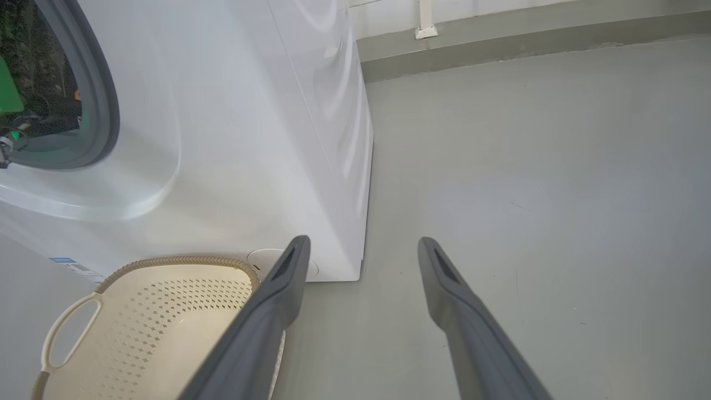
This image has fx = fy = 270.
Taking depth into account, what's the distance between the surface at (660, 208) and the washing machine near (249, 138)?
Roughly 611 mm.
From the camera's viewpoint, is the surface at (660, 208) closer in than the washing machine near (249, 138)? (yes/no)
No.
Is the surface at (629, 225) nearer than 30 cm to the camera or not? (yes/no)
No.
